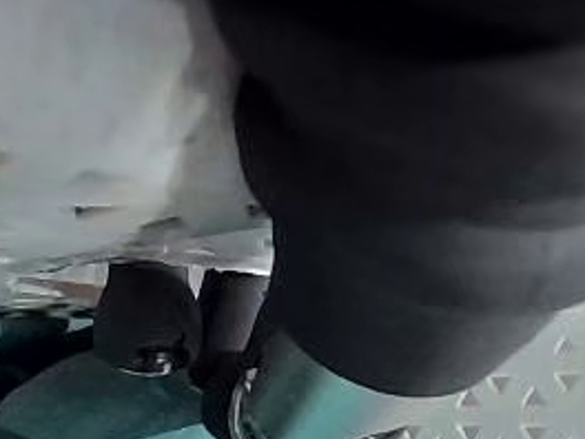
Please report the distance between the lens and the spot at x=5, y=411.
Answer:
The distance between the lens and the spot at x=5, y=411 is 13.3 cm.
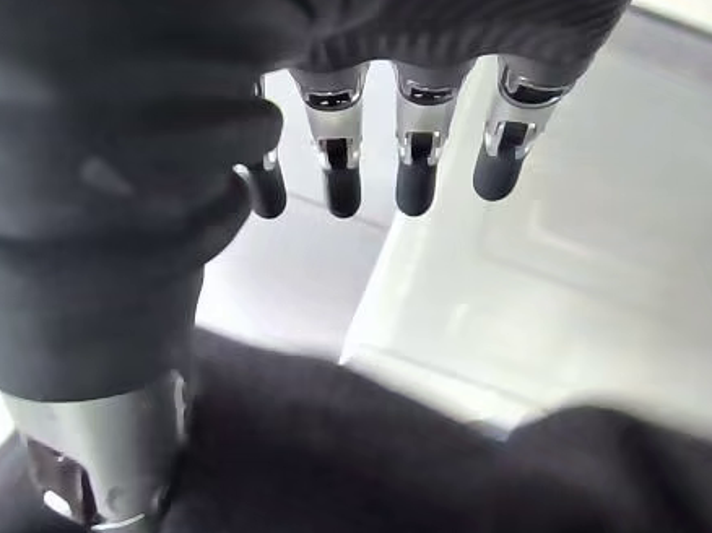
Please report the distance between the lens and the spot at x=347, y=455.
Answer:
The distance between the lens and the spot at x=347, y=455 is 10.0 cm.
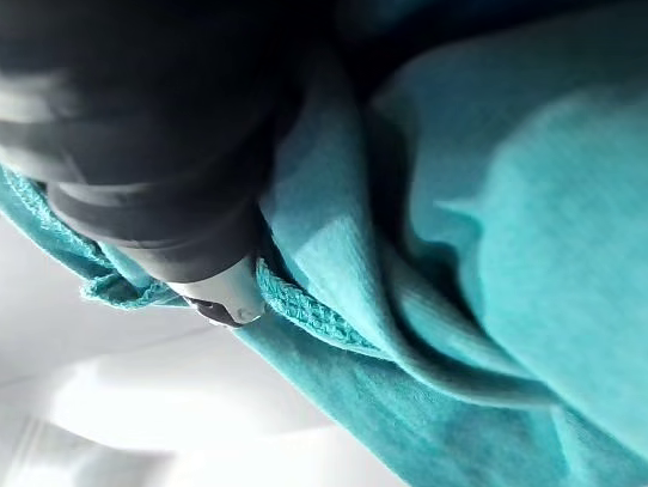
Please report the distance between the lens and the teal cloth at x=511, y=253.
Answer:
The distance between the lens and the teal cloth at x=511, y=253 is 5.9 cm.
